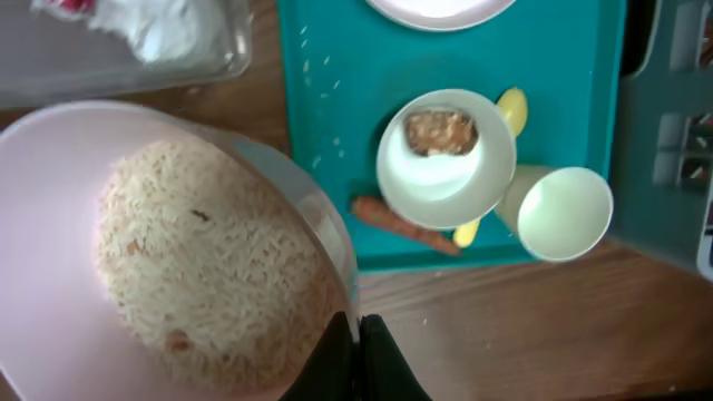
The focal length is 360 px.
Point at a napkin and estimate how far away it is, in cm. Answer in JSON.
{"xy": [167, 27], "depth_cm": 28.1}
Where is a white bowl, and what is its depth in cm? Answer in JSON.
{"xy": [50, 191], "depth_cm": 11.0}
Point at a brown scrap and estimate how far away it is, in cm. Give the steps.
Position in the image: (439, 131)
Edge pixels: (403, 133), (476, 133)
Apparent size = 476 − 403 = 73 px
Physical size ≈ 6.7 cm
Depth = focal length × physical size ÷ apparent size = 360 × 6.7 ÷ 73 = 33.0 cm
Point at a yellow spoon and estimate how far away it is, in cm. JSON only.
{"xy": [511, 108], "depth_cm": 33.1}
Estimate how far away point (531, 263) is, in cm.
39.1
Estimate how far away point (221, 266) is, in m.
0.13
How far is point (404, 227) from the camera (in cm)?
34.8
